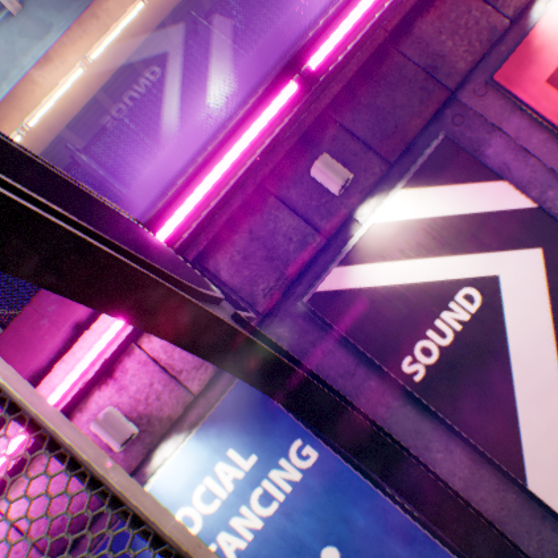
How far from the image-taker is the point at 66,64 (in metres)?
11.9

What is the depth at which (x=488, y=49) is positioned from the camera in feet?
16.8

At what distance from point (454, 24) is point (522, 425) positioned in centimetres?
492

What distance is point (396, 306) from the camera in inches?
188

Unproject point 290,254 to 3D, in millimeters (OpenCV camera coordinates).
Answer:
(153, -291, 5095)

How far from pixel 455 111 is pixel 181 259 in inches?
149

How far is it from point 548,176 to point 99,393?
19.5ft

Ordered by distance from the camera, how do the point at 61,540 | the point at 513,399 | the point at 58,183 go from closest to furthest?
1. the point at 58,183
2. the point at 513,399
3. the point at 61,540

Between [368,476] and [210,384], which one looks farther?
[210,384]

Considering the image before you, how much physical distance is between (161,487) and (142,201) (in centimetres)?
336

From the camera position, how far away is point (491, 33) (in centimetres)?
512

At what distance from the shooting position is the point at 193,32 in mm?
6300

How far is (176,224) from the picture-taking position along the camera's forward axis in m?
4.21

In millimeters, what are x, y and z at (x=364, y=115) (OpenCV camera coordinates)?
(1071, -2020, 5189)

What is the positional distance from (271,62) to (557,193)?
390 centimetres

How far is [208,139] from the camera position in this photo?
544cm

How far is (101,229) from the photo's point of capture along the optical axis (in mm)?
3770

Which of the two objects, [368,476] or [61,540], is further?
[61,540]

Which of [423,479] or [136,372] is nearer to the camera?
[423,479]

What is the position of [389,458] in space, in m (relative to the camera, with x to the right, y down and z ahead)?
(0.91, 1.47, 3.36)

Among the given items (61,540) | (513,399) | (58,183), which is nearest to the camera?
(58,183)

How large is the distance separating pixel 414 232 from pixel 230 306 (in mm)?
2291

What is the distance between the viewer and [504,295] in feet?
15.2
